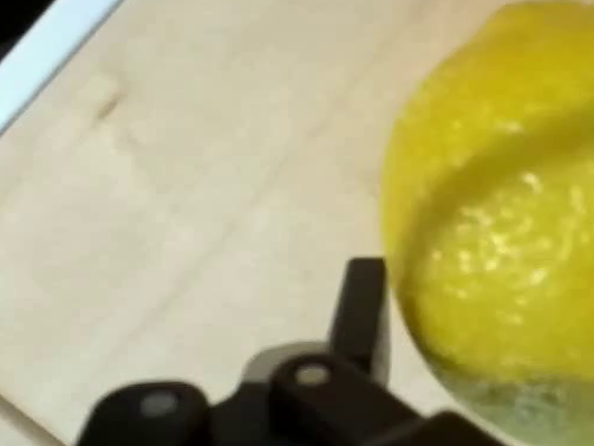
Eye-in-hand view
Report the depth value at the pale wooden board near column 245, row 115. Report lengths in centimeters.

16.8 centimeters from the camera.

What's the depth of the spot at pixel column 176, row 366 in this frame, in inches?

It's roughly 7.8 inches from the lens.

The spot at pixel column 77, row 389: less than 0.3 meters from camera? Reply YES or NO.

YES

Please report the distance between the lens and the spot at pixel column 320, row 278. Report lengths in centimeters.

It's about 18.0 centimeters away.

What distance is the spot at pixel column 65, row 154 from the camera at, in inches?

Estimated at 7.1 inches.

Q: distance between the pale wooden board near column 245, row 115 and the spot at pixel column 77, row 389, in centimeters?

Somewhere around 7.7 centimeters.

